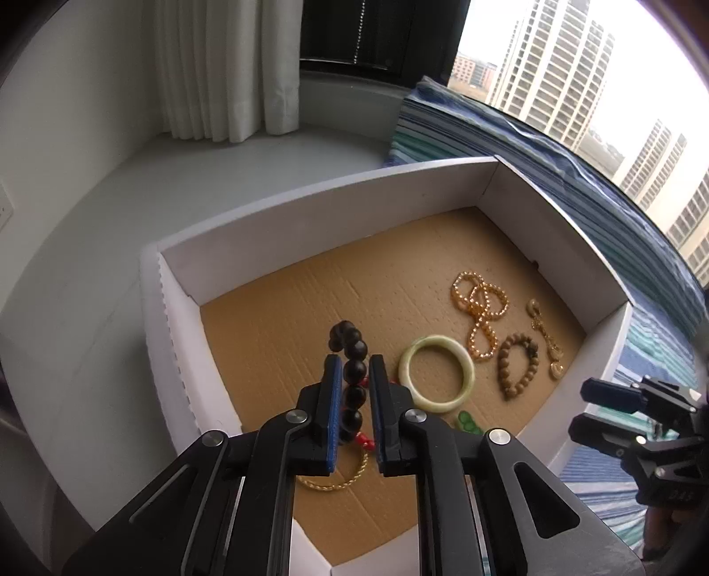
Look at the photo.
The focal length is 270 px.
the spot at <467, 158> distance from lens	0.325 m
camera range to the spot at <353, 118>	0.489 m
the spot at <353, 118> distance from the spot at <425, 139>	0.160 m
nearer to lens (the spot at <425, 139> / the spot at <362, 391>)	the spot at <362, 391>
